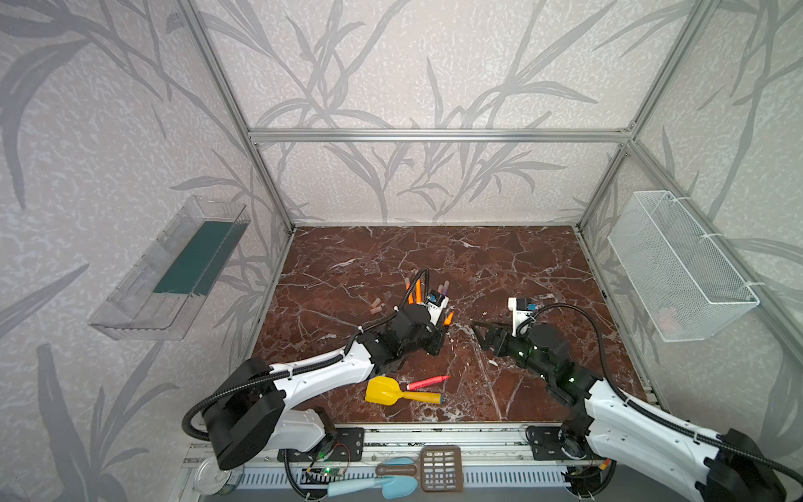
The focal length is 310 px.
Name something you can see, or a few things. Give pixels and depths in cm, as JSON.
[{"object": "small circuit board", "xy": [332, 469], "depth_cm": 72.2}]
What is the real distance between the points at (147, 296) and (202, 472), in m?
0.400
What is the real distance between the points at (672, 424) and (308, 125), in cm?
110.4
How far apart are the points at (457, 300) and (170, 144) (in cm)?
86.2
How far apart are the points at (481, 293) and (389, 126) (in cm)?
61.8
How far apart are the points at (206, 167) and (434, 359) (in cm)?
81.2
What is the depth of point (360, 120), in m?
0.952
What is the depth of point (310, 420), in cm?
61.1
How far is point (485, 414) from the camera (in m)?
0.799
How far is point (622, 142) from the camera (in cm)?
97.8
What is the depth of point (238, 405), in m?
0.450
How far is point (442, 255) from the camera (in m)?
1.147
